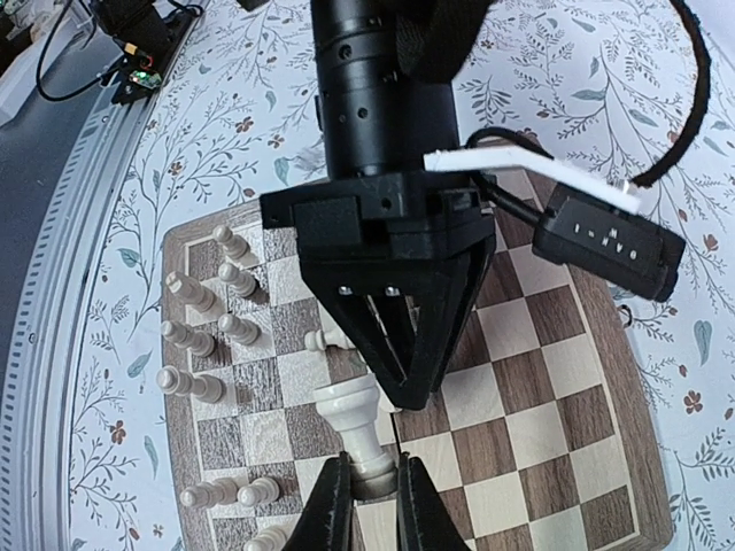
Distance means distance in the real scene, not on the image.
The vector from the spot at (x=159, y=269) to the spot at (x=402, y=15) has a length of 26.6 cm.
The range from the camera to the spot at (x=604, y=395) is 18.3 cm.
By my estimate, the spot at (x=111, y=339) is 27.1 cm from the camera.
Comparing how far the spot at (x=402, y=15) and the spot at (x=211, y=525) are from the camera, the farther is the spot at (x=211, y=525).
